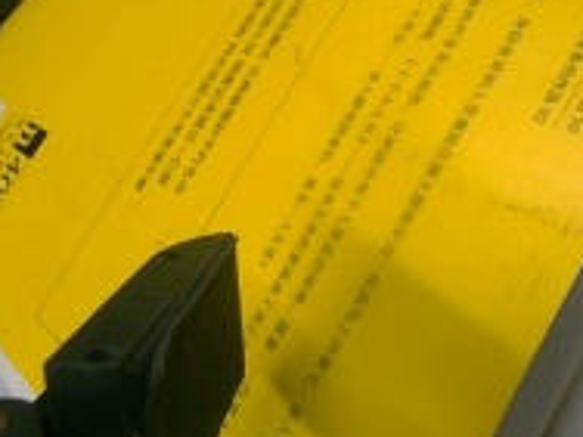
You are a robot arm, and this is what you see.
Question: The point at (x=258, y=292) and the point at (x=165, y=141): which is further from the camera?
Answer: The point at (x=165, y=141).

Question: The point at (x=289, y=299) and the point at (x=243, y=44): which is further from the camera?
Answer: The point at (x=243, y=44).

Question: Looking at this photo, what's the depth of the point at (x=463, y=125)?
Answer: About 12.0cm.

Question: Based on this photo, what's the distance between the point at (x=407, y=410) and the point at (x=289, y=299)?
Answer: About 3.4cm.

Question: Give me the direct distance from the point at (x=243, y=44) to the point at (x=165, y=141).
Answer: About 3.0cm.

Question: From where this photo was taken, how far away is the point at (x=417, y=330)?
Answer: About 11.1cm.

Question: Let me know the depth of the point at (x=407, y=410).
Answer: About 10.7cm.

Question: How much is the distance from the point at (x=463, y=125) to the point at (x=258, y=292)?
Answer: About 5.1cm.

